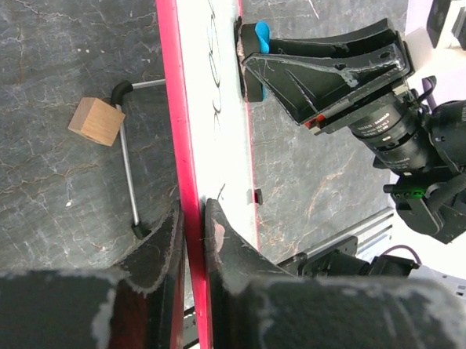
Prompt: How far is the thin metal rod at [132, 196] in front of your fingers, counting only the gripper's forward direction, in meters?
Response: In the gripper's forward direction, the gap from the tips to the thin metal rod at [132, 196] measures 0.105 meters.

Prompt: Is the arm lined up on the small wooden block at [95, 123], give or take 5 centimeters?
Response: No.

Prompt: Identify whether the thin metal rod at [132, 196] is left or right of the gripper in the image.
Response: With the gripper as reference, the thin metal rod at [132, 196] sits to the left.

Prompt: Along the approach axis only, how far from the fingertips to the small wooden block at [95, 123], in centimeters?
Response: The forward offset of the small wooden block at [95, 123] from the gripper's fingertips along the approach axis is 11.5 centimeters.

